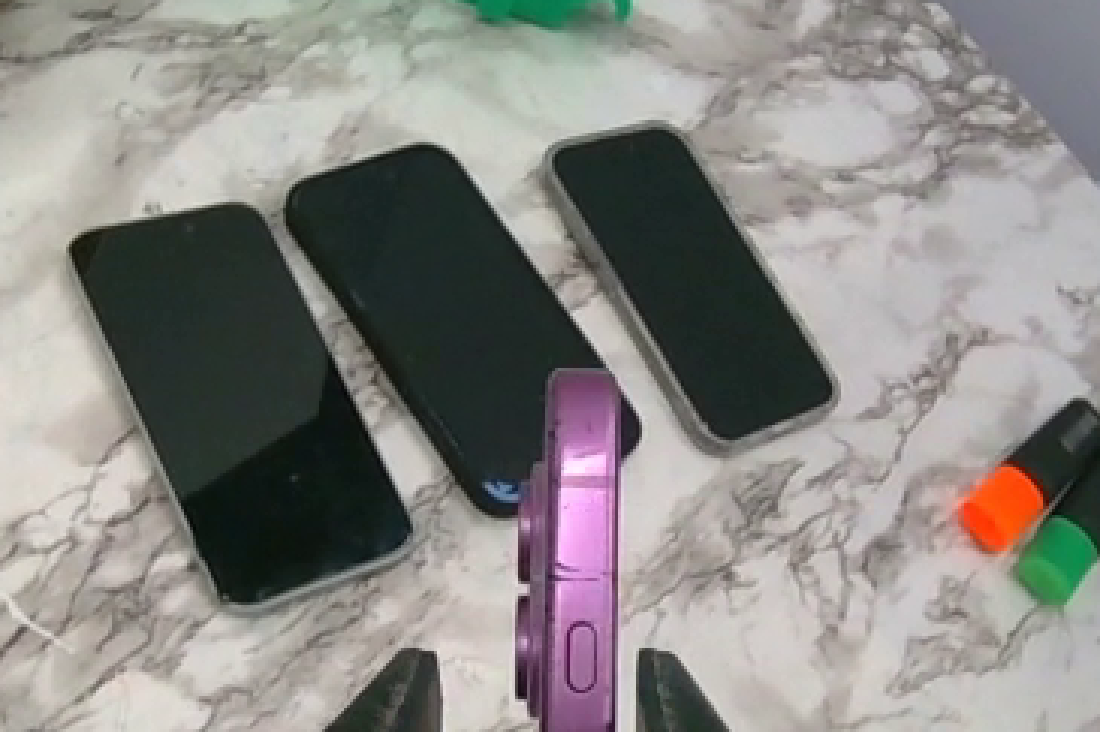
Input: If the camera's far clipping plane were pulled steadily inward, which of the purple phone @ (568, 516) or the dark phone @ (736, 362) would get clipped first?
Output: The dark phone
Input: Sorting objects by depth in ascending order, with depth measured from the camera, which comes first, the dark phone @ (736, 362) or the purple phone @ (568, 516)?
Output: The purple phone
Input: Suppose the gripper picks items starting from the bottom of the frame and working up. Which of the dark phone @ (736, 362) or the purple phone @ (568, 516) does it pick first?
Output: The purple phone
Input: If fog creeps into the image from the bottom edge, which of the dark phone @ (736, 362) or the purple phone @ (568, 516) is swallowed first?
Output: The purple phone
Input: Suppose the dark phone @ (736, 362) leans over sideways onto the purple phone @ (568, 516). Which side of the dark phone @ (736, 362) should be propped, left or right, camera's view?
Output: Left
